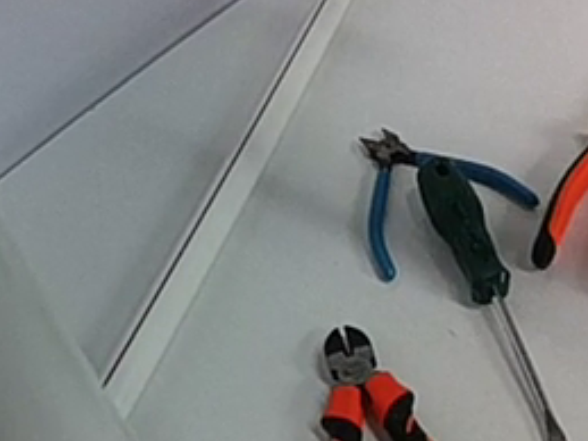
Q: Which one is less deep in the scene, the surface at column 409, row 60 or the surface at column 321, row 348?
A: the surface at column 321, row 348
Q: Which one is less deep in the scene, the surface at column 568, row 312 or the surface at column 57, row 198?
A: the surface at column 568, row 312
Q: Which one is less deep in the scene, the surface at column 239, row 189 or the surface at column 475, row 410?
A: the surface at column 475, row 410
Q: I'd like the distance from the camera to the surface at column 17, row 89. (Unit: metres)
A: 0.595 m
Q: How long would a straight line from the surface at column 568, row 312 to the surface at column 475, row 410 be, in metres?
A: 0.077 m
